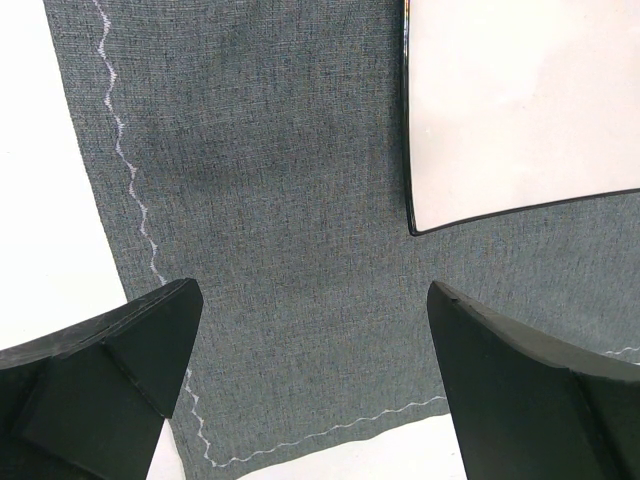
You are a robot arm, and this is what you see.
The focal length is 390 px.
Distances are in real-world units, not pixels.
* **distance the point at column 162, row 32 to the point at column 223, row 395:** 22 cm
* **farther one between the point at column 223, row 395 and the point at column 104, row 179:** The point at column 223, row 395
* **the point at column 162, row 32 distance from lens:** 17 cm
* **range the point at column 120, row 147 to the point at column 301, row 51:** 10 cm
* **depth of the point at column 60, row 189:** 19 cm
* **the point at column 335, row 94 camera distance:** 20 cm
